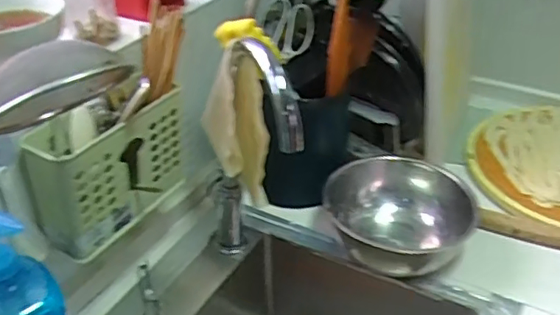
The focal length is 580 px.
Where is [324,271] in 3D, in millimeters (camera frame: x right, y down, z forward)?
(71, 181, 919)

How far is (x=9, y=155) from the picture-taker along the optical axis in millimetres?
640

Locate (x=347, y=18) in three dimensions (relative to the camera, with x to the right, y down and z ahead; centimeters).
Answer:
(10.2, -21.0, 87.4)

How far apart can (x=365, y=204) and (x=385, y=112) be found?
0.189 m

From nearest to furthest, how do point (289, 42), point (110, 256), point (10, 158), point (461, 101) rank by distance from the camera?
point (10, 158) < point (110, 256) < point (289, 42) < point (461, 101)

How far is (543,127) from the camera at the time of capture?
111.1cm

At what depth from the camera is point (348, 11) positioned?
0.868 meters

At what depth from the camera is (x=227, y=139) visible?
2.425 ft

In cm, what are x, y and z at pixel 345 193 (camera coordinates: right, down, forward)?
(10.3, 5.8, 91.3)

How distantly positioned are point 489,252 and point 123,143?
22.04 inches

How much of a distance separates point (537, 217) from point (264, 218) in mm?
431

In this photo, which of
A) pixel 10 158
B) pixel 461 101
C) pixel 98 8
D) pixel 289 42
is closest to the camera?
pixel 10 158

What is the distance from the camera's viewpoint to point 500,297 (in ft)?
2.662

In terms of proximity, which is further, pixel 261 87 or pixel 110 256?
pixel 110 256

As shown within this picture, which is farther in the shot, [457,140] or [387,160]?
[457,140]

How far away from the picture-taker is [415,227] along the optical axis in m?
0.935

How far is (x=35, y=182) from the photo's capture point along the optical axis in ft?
2.179

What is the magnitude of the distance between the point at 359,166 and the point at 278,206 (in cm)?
16.0

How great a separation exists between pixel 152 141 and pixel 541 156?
695mm

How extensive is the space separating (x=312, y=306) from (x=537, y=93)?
2.101ft

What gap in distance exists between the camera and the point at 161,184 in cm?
79.8

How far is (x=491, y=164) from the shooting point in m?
1.014
